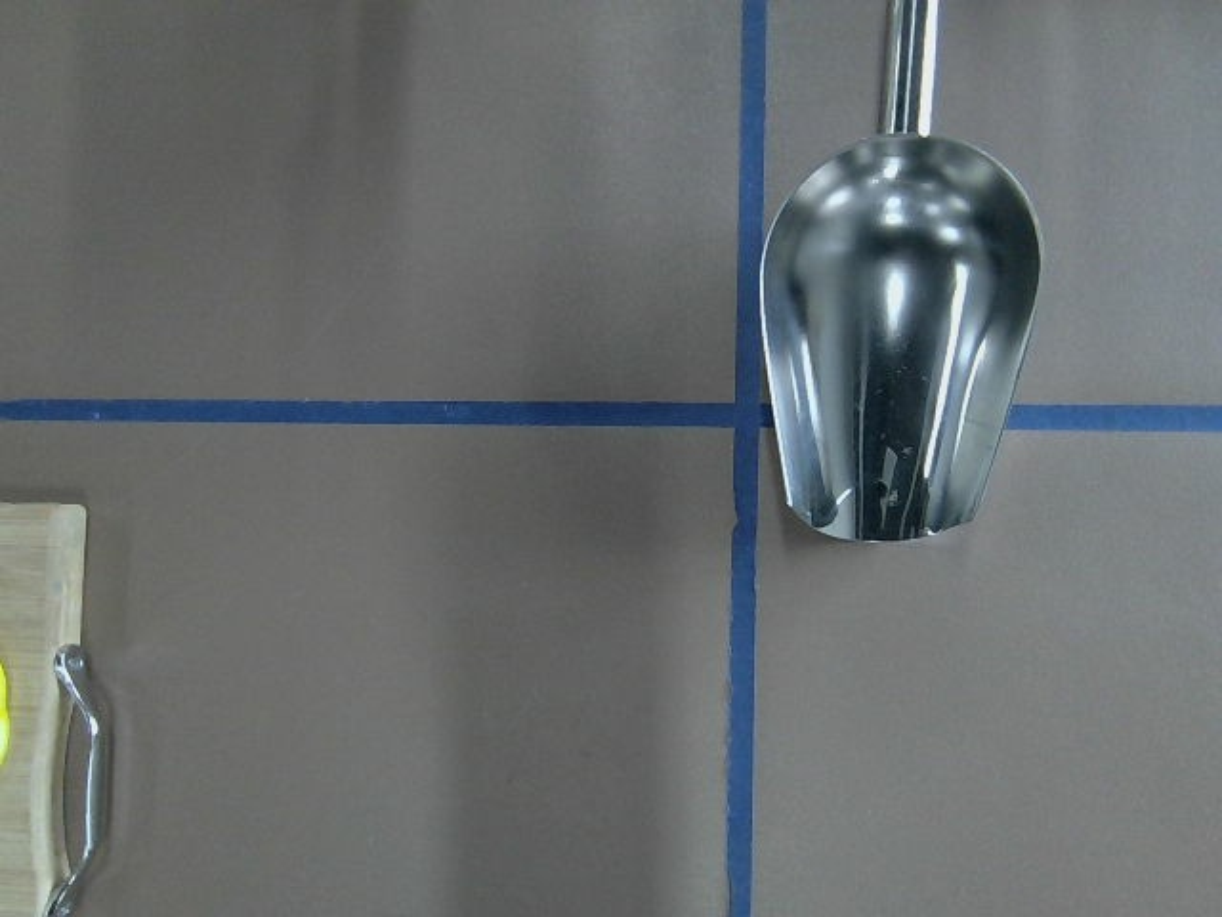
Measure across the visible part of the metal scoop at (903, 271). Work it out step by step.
Actual size: about 9.5 cm
Opposite edges: (762, 271), (1039, 271)
Size in pixels = 1039 - 762 = 277 px
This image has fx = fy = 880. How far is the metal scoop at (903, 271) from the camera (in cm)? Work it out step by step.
Distance = focal length * actual size / size in pixels = 880 * 9.5 / 277 = 30.2 cm
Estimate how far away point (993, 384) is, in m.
0.316
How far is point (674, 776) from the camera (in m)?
0.354
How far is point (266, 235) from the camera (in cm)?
39.0
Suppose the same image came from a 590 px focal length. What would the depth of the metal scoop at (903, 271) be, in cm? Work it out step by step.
Distance = focal length * actual size / size in pixels = 590 * 9.5 / 277 = 20.2 cm
